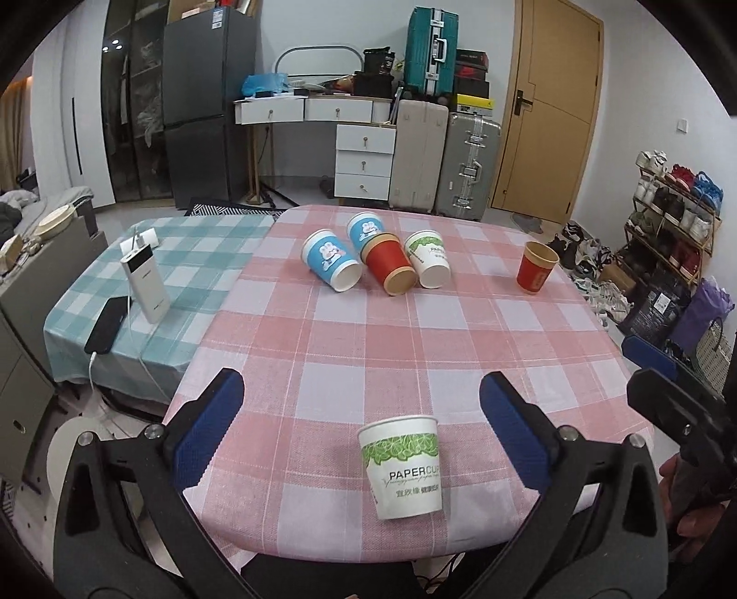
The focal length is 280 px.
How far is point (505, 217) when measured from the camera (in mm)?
2172

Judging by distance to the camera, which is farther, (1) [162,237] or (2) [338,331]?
(1) [162,237]

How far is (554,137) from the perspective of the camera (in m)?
1.82

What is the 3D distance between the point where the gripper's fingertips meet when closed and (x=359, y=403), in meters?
0.19

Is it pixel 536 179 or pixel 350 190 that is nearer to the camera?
pixel 350 190

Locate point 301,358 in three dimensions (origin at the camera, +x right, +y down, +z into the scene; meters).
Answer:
(-0.075, 0.085, 0.343)

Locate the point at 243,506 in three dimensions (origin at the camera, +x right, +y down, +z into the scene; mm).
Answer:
(-110, 202, 190)

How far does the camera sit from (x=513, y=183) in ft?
7.05

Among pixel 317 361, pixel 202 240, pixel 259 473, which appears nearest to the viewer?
pixel 259 473

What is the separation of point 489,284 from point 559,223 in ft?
8.71

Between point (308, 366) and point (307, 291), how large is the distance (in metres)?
0.15

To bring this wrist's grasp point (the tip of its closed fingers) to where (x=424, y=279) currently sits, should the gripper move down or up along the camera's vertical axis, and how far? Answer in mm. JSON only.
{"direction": "up", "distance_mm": 52}

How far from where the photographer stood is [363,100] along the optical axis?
4.625 feet

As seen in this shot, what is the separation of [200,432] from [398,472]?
0.16 m

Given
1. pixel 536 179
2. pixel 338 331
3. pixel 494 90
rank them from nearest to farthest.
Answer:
pixel 338 331 < pixel 494 90 < pixel 536 179

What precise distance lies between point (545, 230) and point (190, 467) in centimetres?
272.0

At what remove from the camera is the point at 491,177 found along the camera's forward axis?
161.4cm

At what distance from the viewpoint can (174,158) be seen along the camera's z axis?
1.54 meters

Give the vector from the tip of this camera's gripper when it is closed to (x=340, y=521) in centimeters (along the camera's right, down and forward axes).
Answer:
(-1.8, 17.4, 6.1)

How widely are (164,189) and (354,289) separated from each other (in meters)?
2.26

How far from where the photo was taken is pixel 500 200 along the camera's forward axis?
7.408 ft

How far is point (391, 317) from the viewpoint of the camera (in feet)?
1.35

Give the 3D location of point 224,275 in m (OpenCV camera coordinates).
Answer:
(-0.320, -0.033, 0.609)

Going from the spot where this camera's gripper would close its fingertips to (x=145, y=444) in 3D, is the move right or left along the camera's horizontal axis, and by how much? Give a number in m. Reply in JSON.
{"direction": "left", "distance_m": 0.069}

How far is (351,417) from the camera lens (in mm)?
284

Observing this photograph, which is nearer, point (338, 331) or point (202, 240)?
point (338, 331)

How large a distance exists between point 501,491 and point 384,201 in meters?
1.81
